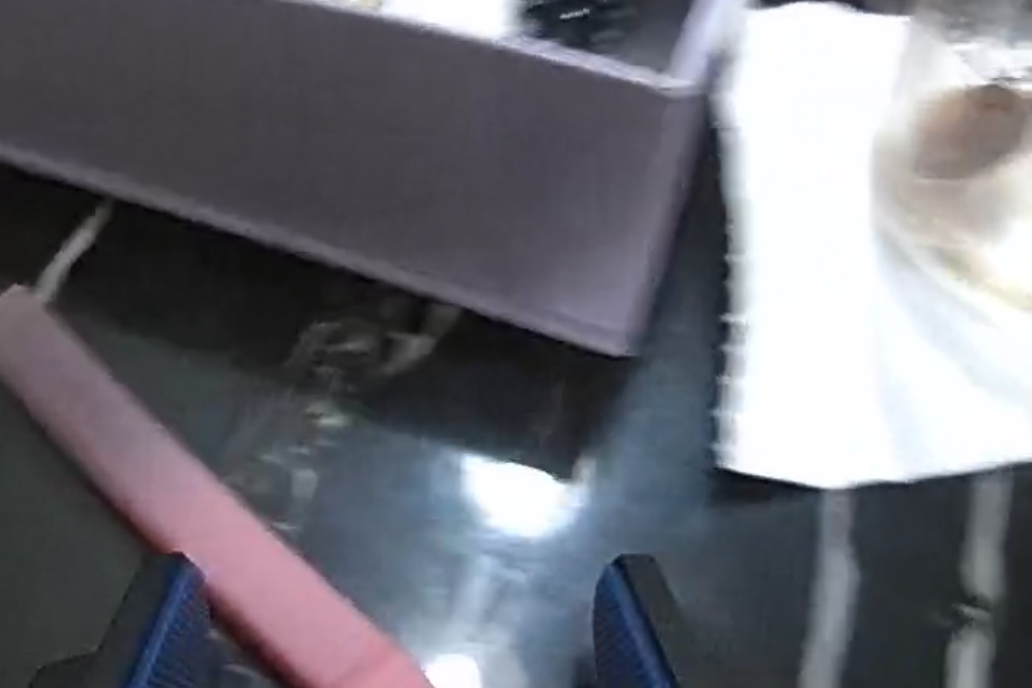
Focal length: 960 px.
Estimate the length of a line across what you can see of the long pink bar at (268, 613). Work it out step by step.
Physical size ≈ 1.5 cm
Edge pixels: (243, 642), (311, 568)
Size in pixels = √((311 − 243)² + (642 − 568)²) = 100 px
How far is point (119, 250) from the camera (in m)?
0.181
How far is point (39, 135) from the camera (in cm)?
18.5
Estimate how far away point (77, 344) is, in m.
0.164
